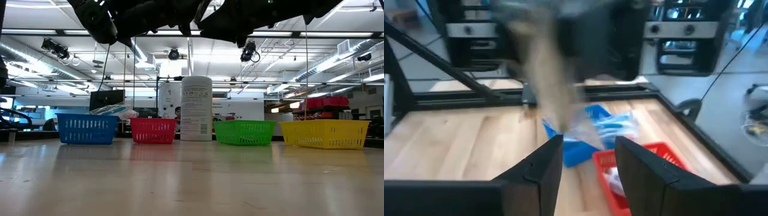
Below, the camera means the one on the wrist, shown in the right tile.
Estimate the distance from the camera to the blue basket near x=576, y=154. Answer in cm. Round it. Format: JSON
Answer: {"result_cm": 37}
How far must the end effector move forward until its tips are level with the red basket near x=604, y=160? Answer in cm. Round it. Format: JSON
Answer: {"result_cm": 20}
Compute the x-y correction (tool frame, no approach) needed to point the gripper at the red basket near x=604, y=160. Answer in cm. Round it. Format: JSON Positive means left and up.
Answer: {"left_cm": -4, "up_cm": -16}
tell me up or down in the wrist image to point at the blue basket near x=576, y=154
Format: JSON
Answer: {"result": "down"}
